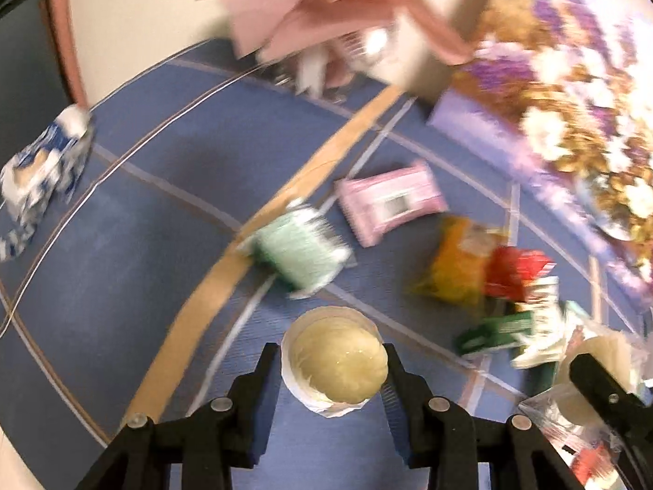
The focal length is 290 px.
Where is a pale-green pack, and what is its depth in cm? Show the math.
Pixel: (303, 252)
Edge pixels: (272, 221), (326, 284)
Apparent size = √((326 - 272)² + (284 - 221)²) = 83 px
Real size ≈ 6.1 cm
Distance from the camera = focal length · real size / apparent size = 290 · 6.1 / 83 = 21.3 cm
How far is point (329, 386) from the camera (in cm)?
8.5
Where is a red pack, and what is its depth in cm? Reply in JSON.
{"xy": [514, 268], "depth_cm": 20.5}
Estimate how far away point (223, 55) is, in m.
0.358
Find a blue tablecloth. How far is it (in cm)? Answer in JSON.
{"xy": [133, 219], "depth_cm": 21.2}
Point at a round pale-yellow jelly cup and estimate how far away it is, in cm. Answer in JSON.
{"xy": [335, 362], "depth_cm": 8.6}
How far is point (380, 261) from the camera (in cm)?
23.6
